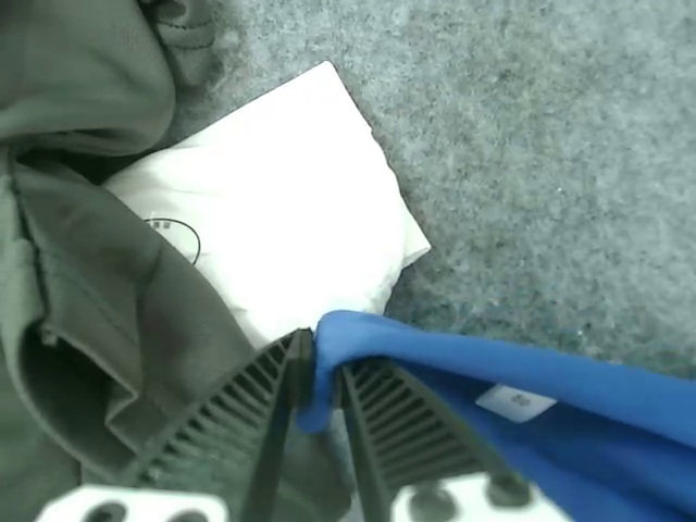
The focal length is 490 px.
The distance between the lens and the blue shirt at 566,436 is 5 in.
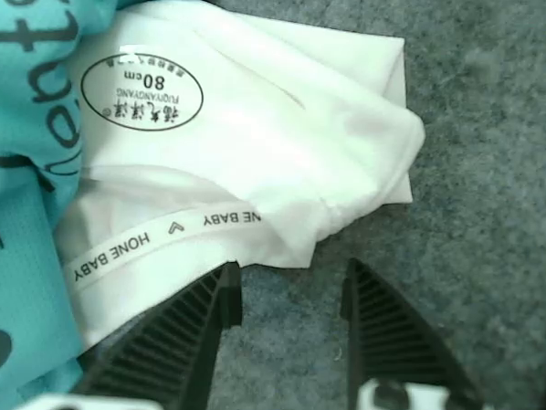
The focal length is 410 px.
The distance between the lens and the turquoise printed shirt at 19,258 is 5 in.
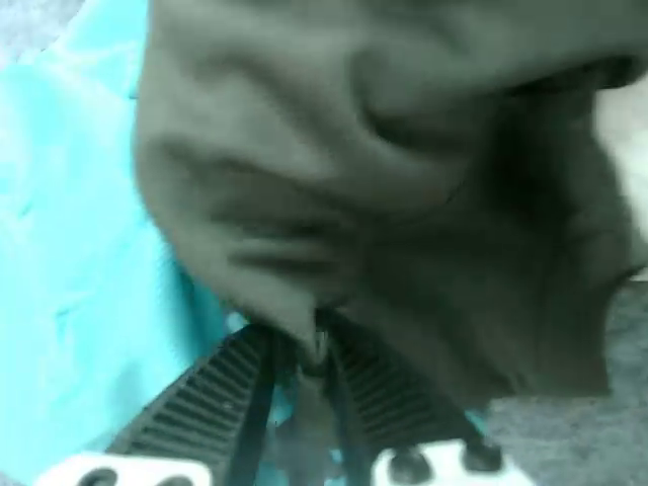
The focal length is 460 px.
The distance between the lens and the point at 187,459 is 3 in.
